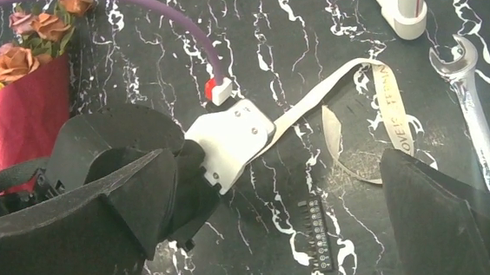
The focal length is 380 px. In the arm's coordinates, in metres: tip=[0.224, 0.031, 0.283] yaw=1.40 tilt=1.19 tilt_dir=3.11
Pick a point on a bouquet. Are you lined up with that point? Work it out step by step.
Bouquet: pixel (16, 92)
Spot straight below the gripper: (357, 196)
Gap right in the picture ≈ -0.386 m
Gap up in the picture ≈ 0.130 m
Picture right, in the arm's axes = (cos(yaw), sin(yaw)) = (cos(1.40), sin(1.40)) = (0.170, 0.985)
Picture up, in the arm's axes = (-sin(yaw), cos(yaw)) = (-0.985, 0.170)
Move = gap right × picture right + gap up × picture up = -0.386 × (0.170, 0.985) + 0.130 × (-0.985, 0.170) = (-0.194, -0.358) m
Goal = tip + move = (0.224, 0.031) + (-0.194, -0.358) = (0.030, -0.327) m
Length of the move = √((-0.194)² + (-0.358)²) = 0.407 m
Lined up (within 0.02 m)? 0.407 ≥ 0.02, so no
